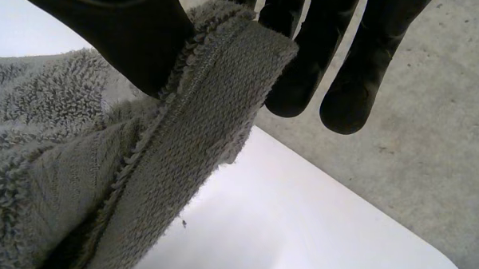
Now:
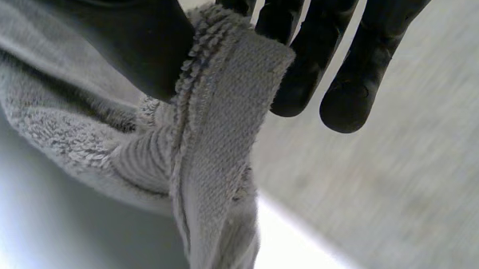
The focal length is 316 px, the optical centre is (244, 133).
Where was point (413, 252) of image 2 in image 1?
[388, 162]
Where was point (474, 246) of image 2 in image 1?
[439, 153]
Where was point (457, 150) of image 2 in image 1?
[432, 69]
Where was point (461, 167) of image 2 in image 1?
[434, 85]
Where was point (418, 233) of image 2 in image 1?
[393, 146]
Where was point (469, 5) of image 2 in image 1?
out of view
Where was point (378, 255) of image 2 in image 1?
[358, 167]
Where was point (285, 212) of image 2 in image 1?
[274, 135]
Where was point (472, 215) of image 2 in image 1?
[439, 127]
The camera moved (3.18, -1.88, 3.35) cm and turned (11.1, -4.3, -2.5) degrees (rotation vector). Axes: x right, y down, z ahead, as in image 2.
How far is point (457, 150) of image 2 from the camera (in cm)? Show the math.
Match in image 1: (432, 69)
Lens distortion: small
With the camera's turn undone = (432, 69) rotated by (-11.1, 4.3, 2.5) degrees = (463, 138)
Shift in y = 138 - 150 = -12 px
Pixels from centre = 138 - 133 = 5 px
Depth = (focal length × move down - pixels from centre × move ahead) / shift = (316 × (-1.88) - 5 × 3.35) / (-12) = (-594.08 - 16.75) / (-12) = -610.83 / (-12) = 50.9 cm
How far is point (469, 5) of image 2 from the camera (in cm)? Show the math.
Match in image 1: out of view, so can't triangulate
Depth ≈ 50.4 cm
